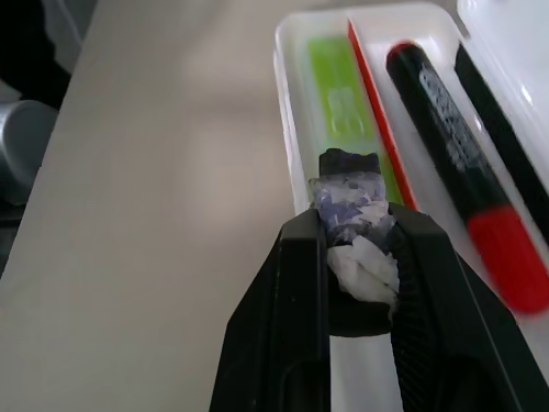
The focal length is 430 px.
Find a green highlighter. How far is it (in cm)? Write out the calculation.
Pixel: (343, 118)
Edge pixels: (315, 134), (372, 115)
Span in the image = sqrt((372 - 315)^2 + (134 - 115)^2) = 60 px
Physical span ≈ 2.4 cm
Depth = focal length * physical span / span in the image = 430 * 2.4 / 60 = 17.2 cm
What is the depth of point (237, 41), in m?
0.226
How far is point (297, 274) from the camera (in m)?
0.068
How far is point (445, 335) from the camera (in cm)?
6.0
